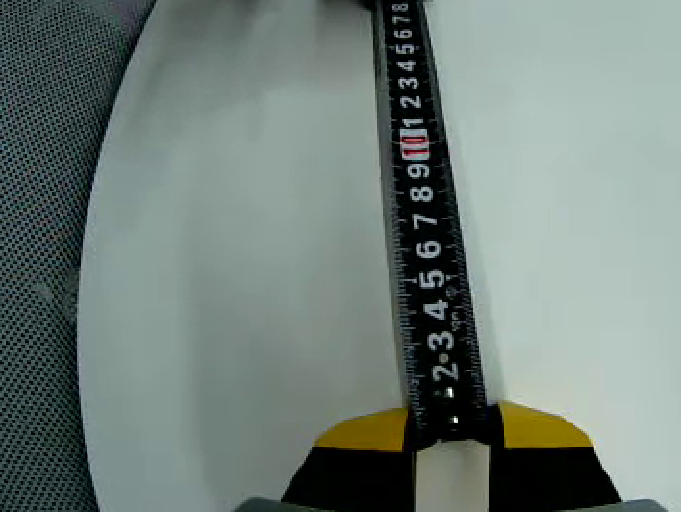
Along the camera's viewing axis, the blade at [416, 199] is 5 inches out.
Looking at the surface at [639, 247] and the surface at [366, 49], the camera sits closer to the surface at [639, 247].
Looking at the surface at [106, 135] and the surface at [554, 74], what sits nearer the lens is the surface at [554, 74].
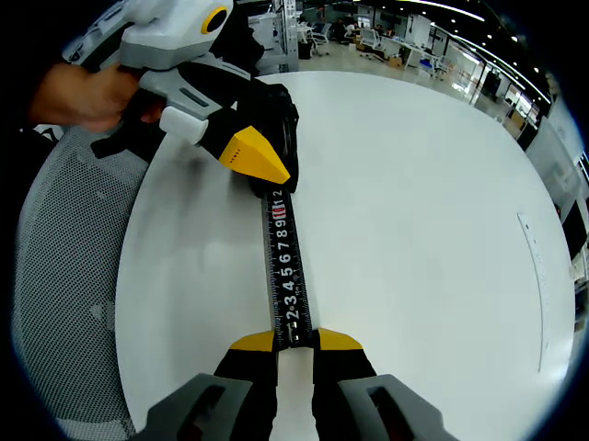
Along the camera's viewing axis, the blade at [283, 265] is 5 inches out.
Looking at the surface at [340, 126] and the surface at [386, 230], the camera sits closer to the surface at [386, 230].
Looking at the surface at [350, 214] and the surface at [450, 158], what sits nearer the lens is the surface at [350, 214].
